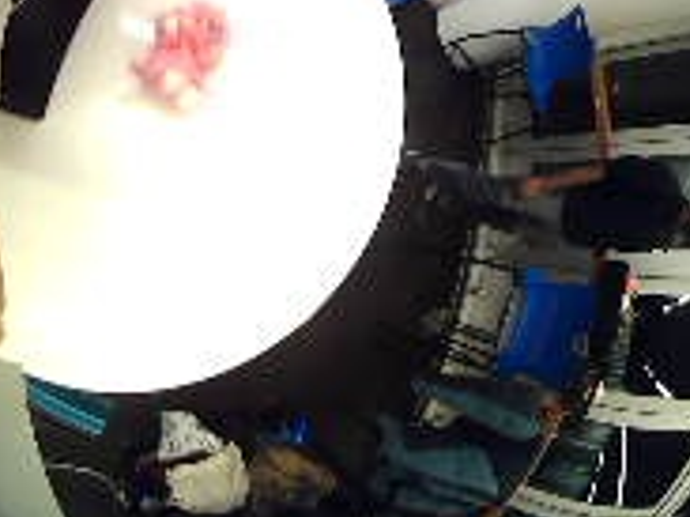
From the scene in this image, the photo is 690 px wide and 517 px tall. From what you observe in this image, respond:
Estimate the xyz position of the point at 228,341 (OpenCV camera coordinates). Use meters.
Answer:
(-0.183, 0.143, 0.444)

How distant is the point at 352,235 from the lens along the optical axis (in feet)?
1.813

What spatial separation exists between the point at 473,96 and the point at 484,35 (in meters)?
0.933

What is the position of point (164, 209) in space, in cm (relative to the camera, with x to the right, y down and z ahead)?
(-25.0, -5.3, 34.0)

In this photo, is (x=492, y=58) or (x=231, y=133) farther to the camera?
(x=492, y=58)

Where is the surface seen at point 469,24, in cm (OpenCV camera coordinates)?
(91.5, -148.6, 136.1)

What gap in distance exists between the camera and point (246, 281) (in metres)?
0.442

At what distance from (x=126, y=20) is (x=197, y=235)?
0.339 m

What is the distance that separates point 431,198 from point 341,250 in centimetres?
152.0

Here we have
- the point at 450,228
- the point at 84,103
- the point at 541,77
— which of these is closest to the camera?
the point at 84,103

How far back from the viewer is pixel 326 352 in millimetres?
1540

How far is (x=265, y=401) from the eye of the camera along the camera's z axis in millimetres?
1357

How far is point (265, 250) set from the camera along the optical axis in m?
0.451

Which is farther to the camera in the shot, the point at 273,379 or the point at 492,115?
the point at 492,115

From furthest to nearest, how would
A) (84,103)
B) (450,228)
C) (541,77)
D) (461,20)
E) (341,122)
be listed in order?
(450,228)
(461,20)
(541,77)
(341,122)
(84,103)

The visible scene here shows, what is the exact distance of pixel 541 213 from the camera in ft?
3.828

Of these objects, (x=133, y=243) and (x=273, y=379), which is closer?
(x=133, y=243)

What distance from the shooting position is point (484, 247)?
2327 millimetres

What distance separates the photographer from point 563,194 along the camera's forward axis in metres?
1.045

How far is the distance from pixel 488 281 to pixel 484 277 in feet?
0.150

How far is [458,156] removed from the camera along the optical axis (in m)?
2.028

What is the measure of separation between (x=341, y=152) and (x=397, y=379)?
1896 mm

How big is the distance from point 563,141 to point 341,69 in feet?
7.814
